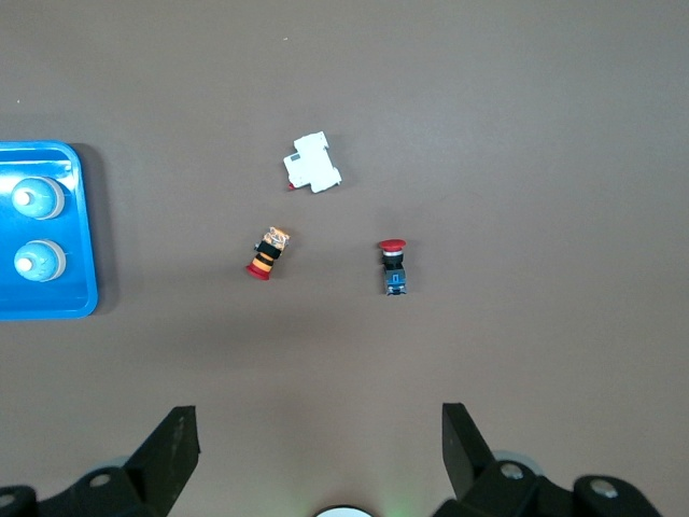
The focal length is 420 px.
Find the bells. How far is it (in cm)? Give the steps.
Position in the image: (36, 198)
Edges: (38, 177), (38, 219)
Span in the image = 219 - 177 = 42 px
True span ~ 6.1 cm
Depth = focal length * true span / span in the image = 420 * 6.1 / 42 = 61.0 cm
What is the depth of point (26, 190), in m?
0.589
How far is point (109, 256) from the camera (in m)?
0.647
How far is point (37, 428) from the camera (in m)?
0.699
